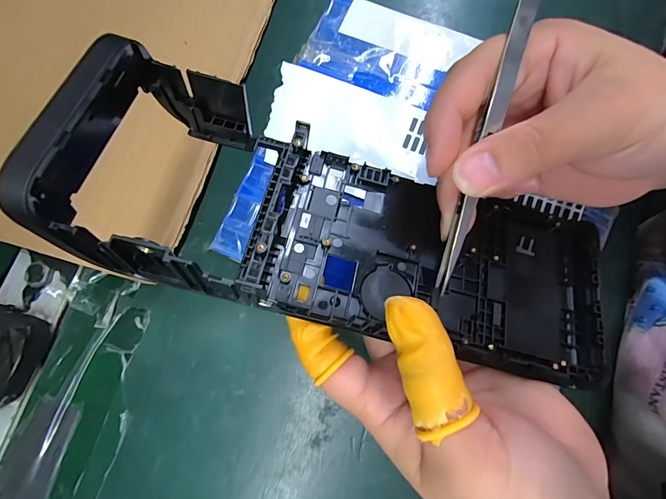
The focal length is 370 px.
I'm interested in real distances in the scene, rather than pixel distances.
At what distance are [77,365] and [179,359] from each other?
5.8 centimetres

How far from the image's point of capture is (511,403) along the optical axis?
0.146 metres

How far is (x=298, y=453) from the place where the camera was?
0.205m

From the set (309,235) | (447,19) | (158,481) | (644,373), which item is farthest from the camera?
(447,19)

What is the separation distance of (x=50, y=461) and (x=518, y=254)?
0.868ft

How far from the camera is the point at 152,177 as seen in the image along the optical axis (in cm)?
21.5

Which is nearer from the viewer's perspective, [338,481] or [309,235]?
[309,235]

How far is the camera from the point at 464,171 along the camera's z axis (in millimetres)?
131

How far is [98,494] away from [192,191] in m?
0.168

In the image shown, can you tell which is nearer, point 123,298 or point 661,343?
point 661,343

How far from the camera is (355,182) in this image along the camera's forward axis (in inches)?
6.68

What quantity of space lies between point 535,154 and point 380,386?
9.9 cm

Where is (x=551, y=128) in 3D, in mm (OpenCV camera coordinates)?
(73, -41, 122)

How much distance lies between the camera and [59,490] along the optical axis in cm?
20.6

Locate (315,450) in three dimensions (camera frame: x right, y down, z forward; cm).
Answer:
(-0.9, 10.6, 20.4)

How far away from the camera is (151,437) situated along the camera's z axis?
0.683 ft

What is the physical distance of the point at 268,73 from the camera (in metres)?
0.235

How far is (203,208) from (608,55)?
0.674 ft

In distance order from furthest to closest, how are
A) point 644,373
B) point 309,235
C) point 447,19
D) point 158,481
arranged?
1. point 447,19
2. point 158,481
3. point 644,373
4. point 309,235

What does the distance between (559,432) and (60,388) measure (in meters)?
0.244

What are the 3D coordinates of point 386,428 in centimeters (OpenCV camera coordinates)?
(1.9, 6.2, 13.4)

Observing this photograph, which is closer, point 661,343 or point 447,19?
point 661,343

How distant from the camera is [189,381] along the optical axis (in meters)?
0.210
